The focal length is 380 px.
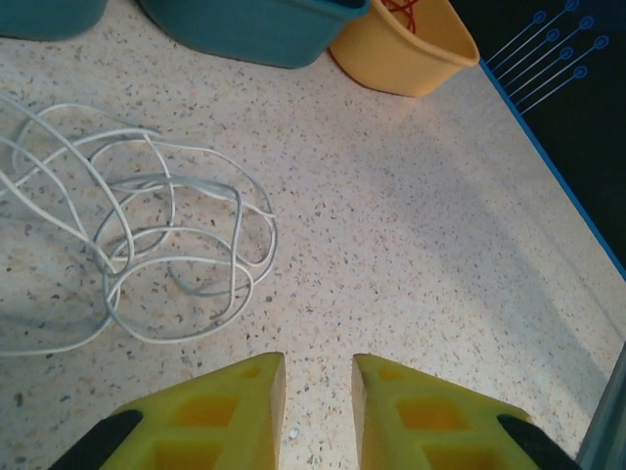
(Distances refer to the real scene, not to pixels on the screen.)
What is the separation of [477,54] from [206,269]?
1.134 feet

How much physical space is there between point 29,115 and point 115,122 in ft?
0.147

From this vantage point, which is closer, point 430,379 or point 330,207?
point 430,379

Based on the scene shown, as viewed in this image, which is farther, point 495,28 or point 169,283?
point 495,28

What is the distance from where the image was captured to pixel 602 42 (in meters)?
0.549

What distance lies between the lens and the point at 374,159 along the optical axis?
30.7 centimetres

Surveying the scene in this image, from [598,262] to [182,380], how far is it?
1.803 ft

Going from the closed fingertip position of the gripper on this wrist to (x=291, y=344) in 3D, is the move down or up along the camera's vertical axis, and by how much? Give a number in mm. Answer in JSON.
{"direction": "down", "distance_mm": 20}

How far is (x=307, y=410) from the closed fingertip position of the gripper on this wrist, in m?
0.097

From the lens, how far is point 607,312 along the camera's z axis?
437 mm

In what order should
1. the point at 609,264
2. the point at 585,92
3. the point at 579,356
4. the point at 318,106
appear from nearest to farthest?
the point at 318,106 < the point at 579,356 < the point at 609,264 < the point at 585,92

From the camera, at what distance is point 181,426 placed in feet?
0.202

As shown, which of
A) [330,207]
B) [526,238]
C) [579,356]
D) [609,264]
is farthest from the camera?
[609,264]

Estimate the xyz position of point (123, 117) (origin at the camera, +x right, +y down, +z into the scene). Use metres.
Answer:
(-0.097, -0.060, 0.194)

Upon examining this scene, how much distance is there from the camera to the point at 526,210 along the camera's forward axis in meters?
0.439

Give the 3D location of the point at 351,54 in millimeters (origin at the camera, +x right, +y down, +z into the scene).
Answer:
(33, -153, 323)

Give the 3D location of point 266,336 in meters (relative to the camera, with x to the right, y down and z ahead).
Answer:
(-0.022, 0.049, 0.183)

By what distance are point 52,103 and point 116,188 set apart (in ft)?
0.166

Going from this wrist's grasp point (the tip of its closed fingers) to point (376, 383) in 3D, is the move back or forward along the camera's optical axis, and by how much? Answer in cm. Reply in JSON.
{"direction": "back", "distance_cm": 1.9}

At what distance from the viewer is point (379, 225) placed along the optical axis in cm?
27.1

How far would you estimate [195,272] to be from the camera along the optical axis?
0.178 m

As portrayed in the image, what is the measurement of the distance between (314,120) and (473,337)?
197 mm

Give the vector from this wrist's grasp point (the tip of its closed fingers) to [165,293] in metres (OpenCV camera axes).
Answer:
(-0.065, -0.009, 0.073)

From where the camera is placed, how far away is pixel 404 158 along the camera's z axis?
33.5cm

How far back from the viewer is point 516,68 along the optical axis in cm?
63.1

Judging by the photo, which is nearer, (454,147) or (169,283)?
(169,283)

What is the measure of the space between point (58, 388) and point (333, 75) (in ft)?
0.969
